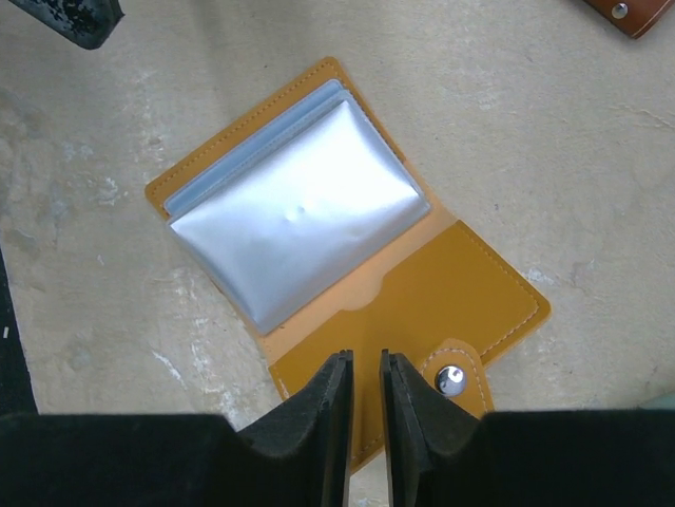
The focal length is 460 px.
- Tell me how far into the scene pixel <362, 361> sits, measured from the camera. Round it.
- 18 centimetres or so.
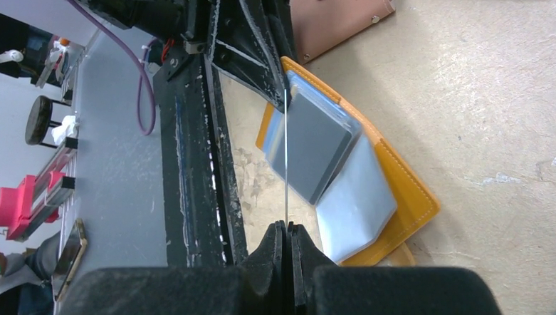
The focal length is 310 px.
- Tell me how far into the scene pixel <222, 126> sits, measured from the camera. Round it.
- 40 centimetres or so.
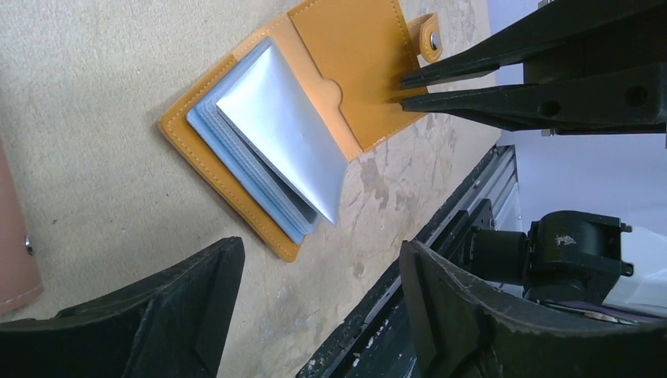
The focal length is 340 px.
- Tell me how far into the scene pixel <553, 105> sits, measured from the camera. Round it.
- 16 centimetres or so.
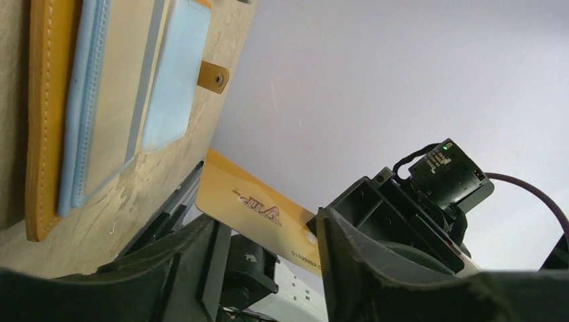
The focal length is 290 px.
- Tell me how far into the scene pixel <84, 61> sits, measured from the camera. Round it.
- 9 centimetres or so.
